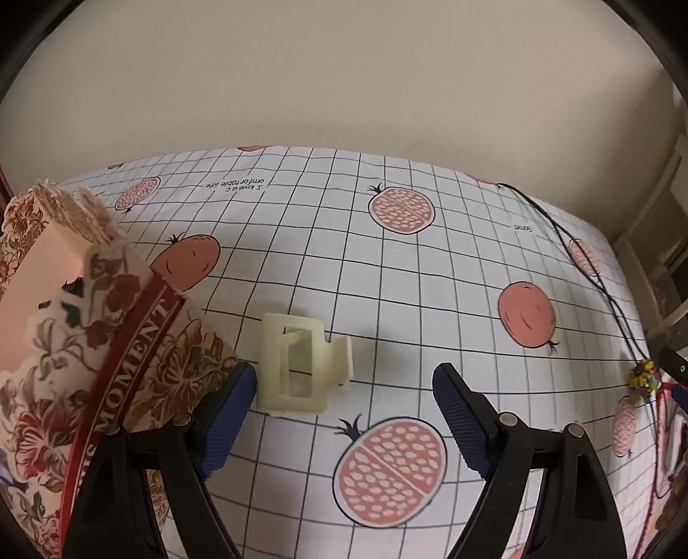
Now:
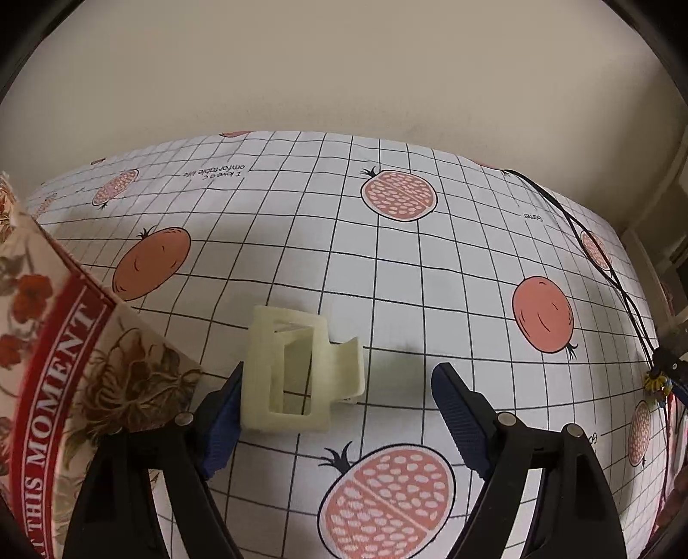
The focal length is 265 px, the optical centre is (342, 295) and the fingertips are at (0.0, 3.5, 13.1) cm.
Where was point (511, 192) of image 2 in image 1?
[504, 205]
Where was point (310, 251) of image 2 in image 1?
[326, 259]
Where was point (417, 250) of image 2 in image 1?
[416, 259]
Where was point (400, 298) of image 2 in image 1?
[401, 299]
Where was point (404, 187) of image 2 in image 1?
[406, 202]
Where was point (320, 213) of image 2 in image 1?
[333, 226]
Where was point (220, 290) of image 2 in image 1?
[250, 291]
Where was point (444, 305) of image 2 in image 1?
[438, 306]
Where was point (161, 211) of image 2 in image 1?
[189, 219]
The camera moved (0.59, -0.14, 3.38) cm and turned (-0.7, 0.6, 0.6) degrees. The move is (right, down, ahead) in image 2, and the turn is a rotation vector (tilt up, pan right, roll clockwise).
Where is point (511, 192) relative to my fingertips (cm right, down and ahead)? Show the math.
Same point in image 1: (504, 205)
Lens distortion: too large to triangulate
Depth by eye ≈ 22.2 cm
Right of the camera ≈ 17.9 cm
Down from the camera ≈ -10.9 cm
Offset = (right, down, depth) − fingertips = (17.9, -10.9, 22.2) − (0.0, 3.5, 13.1) = (17.9, -14.4, 9.1) cm
Would the fingertips close on that exact spot? no
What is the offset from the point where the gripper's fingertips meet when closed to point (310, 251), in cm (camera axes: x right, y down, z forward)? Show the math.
Same point in image 1: (326, 259)
Lens distortion: small
Without the rotation = (326, 259) rotated by (0.7, -0.6, -0.6) degrees = (323, 256)
Disparity in x = 323 − 310 = 13 px
Pixels from centre = 323 − 342 = -19 px
Depth = (focal length × move right − pixels from centre × move ahead) ÷ disparity = (265 × 0.59 − (-19) × 3.38) ÷ 13 = (156.35 − (-64.22)) ÷ 13 = 220.57 ÷ 13 = 17.0 cm
Right of the camera = (x − centre x) × depth ÷ focal length = (310 − 342) × 17.0 ÷ 265 = -2.1 cm
Down from the camera = (y − centre y) × depth ÷ focal length = (251 − 295) × 17.0 ÷ 265 = -2.8 cm
Offset = (right, down, depth) − fingertips = (-2.1, -2.8, 17.0) − (0.0, 3.5, 13.1) = (-2.1, -6.3, 3.9) cm
Would the fingertips close on that exact spot? no
